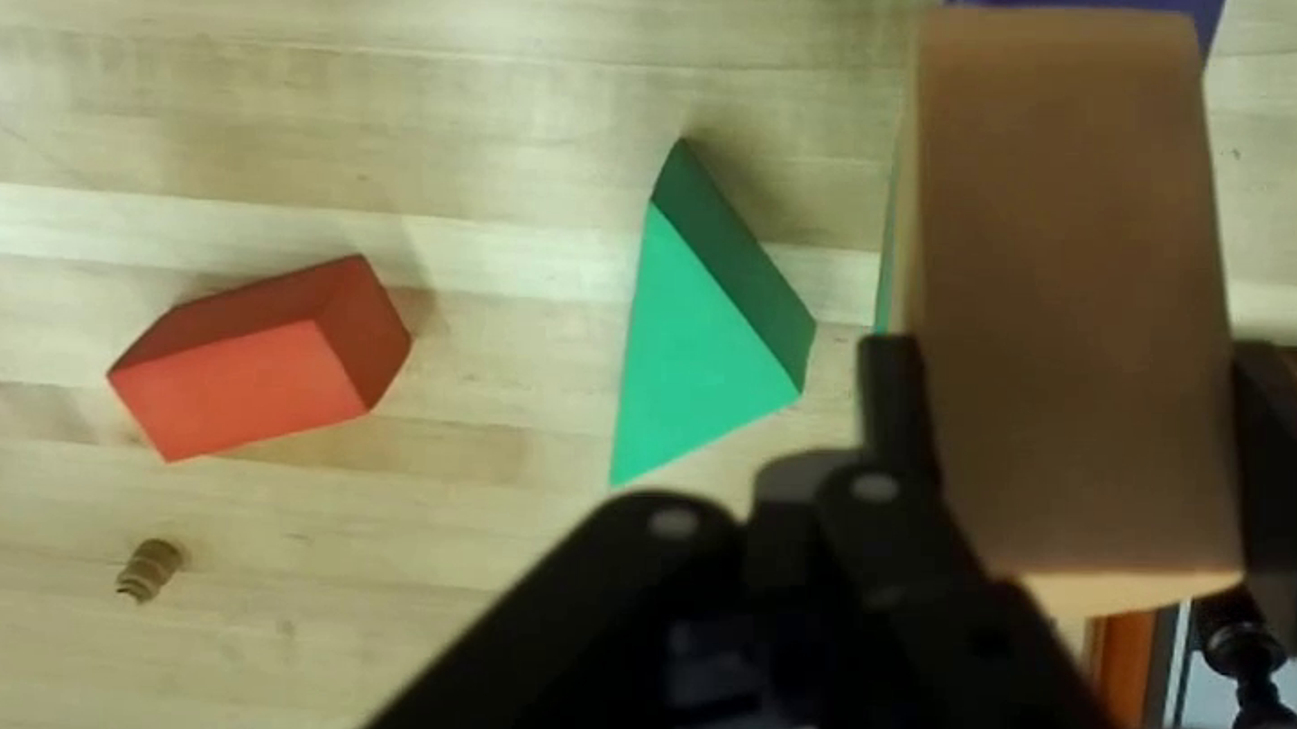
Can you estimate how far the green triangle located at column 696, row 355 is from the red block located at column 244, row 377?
Around 13.7 centimetres.
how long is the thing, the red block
I make the red block about 8.4 centimetres.
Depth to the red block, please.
Close to 38.9 centimetres.
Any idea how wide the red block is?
Approximately 4.9 centimetres.
